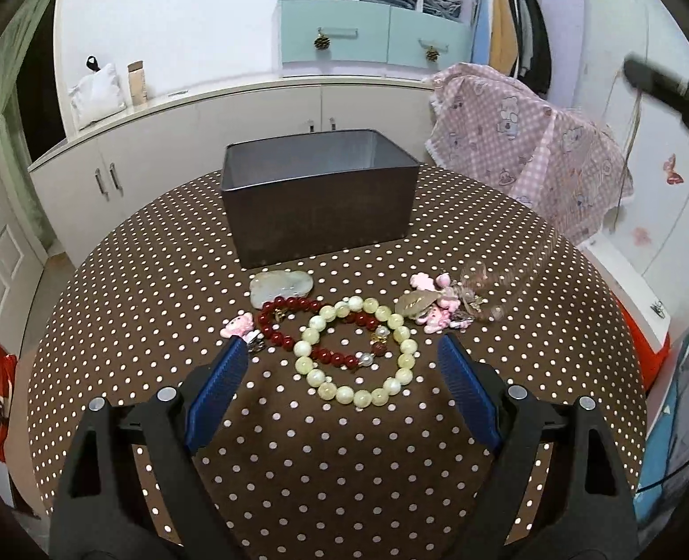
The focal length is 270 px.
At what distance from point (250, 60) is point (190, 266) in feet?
3.803

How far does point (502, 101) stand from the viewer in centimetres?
58.2

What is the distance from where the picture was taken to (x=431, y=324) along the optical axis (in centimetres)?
16.7

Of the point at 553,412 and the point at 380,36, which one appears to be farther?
the point at 380,36

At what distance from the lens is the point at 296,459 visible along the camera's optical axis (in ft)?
0.370

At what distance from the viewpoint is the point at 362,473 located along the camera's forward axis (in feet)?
0.358

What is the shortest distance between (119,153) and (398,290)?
934 mm

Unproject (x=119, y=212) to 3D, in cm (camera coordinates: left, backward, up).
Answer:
(79.6, -71.4, 22.6)

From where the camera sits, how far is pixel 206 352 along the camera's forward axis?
15.0 cm

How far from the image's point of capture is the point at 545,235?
0.809 feet

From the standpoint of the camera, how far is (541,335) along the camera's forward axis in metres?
0.163

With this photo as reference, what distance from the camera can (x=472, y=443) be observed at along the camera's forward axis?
0.117 meters

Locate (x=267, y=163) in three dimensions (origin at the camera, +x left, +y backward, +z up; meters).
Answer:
(0.071, -0.231, 0.107)

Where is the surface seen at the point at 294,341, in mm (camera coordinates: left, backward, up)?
(29, -160, -36)

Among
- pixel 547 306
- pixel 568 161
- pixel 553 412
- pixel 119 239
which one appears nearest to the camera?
pixel 553 412

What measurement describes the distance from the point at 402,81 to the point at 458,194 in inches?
27.39

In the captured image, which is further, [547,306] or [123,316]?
[547,306]

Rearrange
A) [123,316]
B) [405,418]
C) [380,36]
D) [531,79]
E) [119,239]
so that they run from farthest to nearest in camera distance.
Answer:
[531,79]
[380,36]
[119,239]
[123,316]
[405,418]

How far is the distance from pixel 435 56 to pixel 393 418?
1.098m

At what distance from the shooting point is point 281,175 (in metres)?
0.245

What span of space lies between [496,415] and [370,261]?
0.157m

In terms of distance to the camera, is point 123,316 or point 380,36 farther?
point 380,36

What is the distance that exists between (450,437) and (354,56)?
39.48 inches
